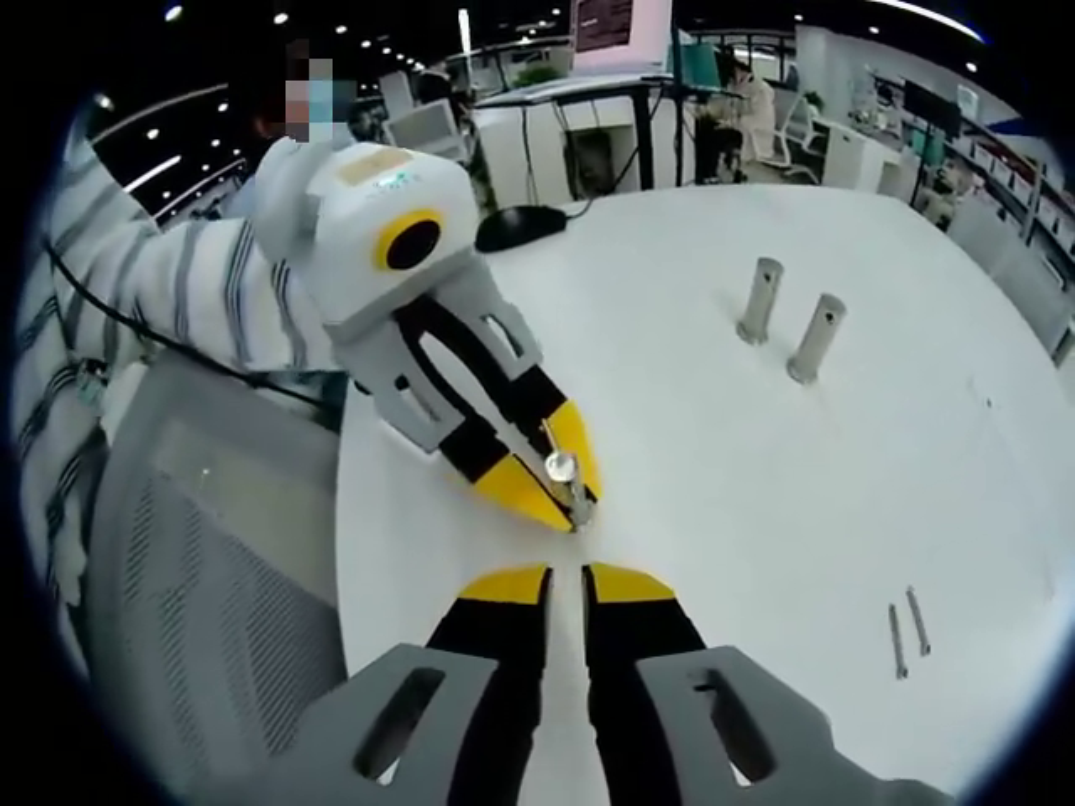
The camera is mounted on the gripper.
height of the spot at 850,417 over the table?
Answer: 0.0 centimeters.
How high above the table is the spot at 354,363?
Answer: 10.0 centimeters.
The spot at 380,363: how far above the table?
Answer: 9.5 centimeters.
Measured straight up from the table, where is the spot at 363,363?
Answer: 9.8 centimeters.
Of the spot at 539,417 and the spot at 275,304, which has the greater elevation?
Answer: The spot at 275,304.
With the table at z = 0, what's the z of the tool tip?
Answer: 4.4 centimeters.
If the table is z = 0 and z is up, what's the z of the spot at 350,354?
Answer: 10.3 centimeters.
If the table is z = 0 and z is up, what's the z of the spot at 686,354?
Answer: 0.0 centimeters.
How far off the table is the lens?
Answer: 18.1 centimeters.
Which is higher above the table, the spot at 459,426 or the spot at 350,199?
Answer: The spot at 350,199.
